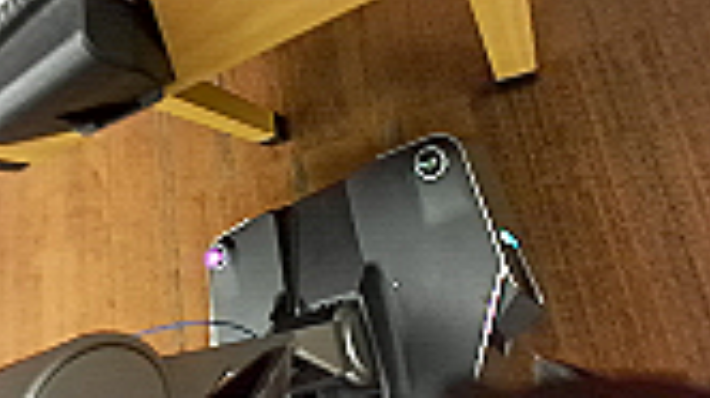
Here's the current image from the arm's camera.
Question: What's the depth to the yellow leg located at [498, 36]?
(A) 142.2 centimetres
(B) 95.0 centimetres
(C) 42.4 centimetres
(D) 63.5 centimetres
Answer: (D)

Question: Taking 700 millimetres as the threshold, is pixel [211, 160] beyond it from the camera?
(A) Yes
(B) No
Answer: (A)

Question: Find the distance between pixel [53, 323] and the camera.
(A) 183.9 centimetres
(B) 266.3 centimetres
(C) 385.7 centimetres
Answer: (A)

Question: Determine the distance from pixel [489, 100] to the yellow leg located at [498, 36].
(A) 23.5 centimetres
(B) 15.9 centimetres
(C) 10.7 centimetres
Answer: (A)

